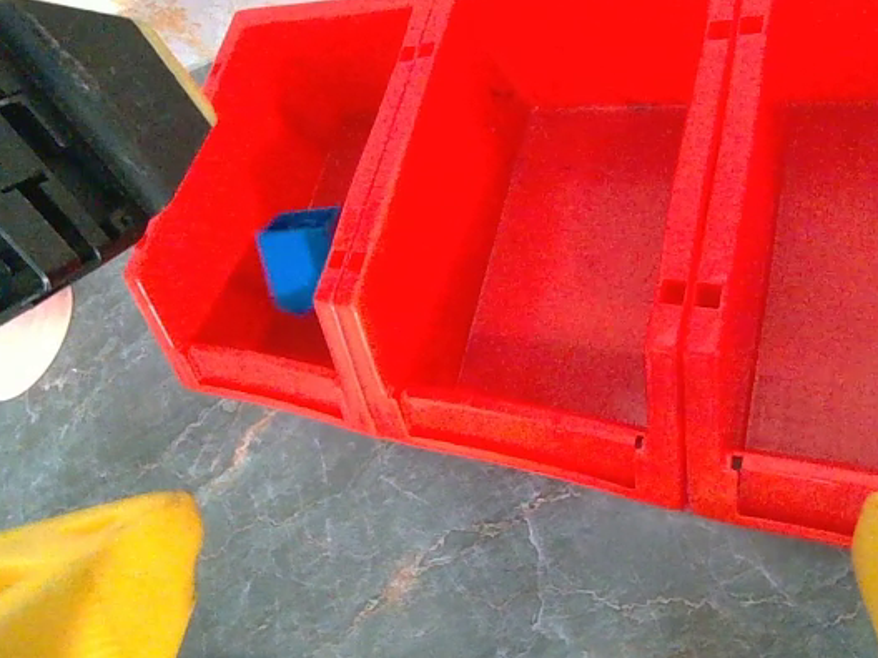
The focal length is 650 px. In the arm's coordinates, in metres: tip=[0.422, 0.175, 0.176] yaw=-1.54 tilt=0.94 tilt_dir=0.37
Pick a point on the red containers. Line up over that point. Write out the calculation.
Red containers: at (521, 444)
Spot straight below the gripper: (717, 545)
Error right in the picture ≈ -0.057 m
Error up in the picture ≈ 0.033 m
Picture right, in the arm's axes = (cos(yaw), sin(yaw)) = (cos(-1.54), sin(-1.54)) = (0.031, -1.000)
Picture up, in the arm's axes = (-sin(yaw), cos(yaw)) = (1.000, 0.031)
Move = error right × picture right + error up × picture up = -0.057 × (0.031, -1.000) + 0.033 × (1.000, 0.031) = (0.031, 0.058) m
Target = tip + move = (0.422, 0.175) + (0.031, 0.058) = (0.453, 0.233) m
Distance to move = √(0.031² + 0.058²) = 0.066 m
Lined up to begin with (within 0.02 m)? 0.066 ≥ 0.02, so no
